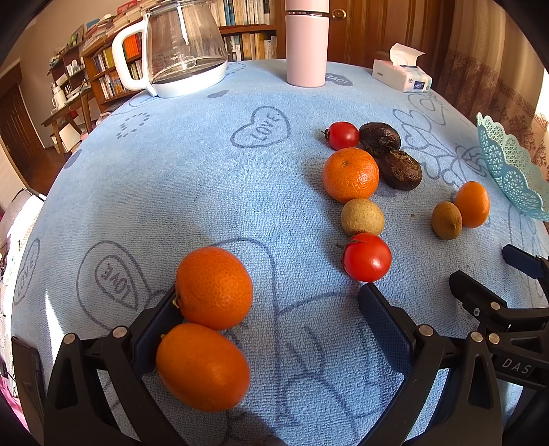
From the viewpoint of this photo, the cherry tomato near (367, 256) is 10.0 centimeters away.
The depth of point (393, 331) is 6.8 centimeters.
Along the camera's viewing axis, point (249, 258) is 12.2 centimeters out.
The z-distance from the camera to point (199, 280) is 8.1 centimeters.
